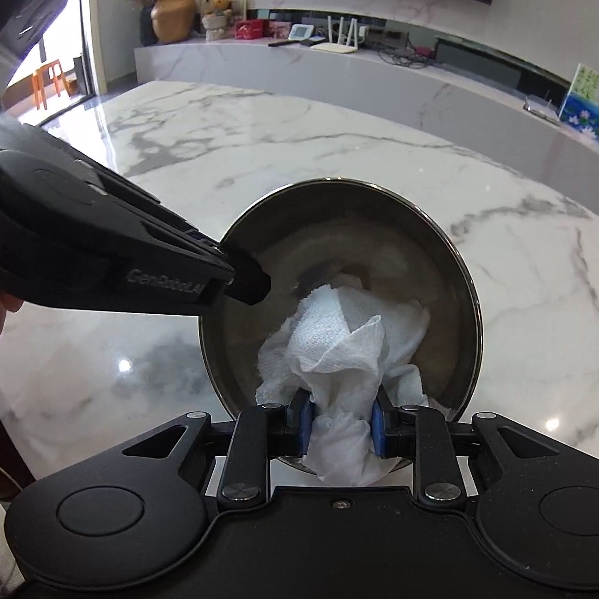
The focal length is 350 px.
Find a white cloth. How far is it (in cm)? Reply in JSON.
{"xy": [345, 342], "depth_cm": 11.4}
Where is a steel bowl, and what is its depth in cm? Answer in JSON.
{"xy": [310, 233], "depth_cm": 13.0}
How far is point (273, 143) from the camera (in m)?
0.385
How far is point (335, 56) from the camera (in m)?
1.193
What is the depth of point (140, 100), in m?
0.505
